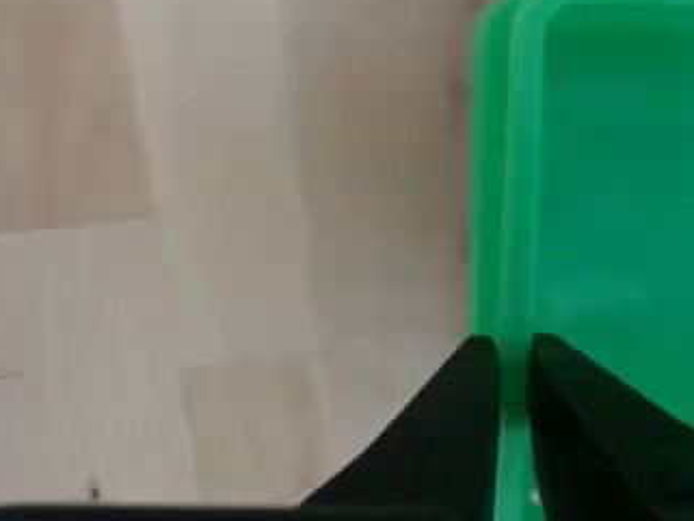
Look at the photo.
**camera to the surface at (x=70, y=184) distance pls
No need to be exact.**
about 22cm

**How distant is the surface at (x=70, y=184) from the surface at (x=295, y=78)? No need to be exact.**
about 7cm

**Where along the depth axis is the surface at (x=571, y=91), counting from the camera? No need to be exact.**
about 16cm

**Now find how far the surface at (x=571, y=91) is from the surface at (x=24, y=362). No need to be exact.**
about 19cm

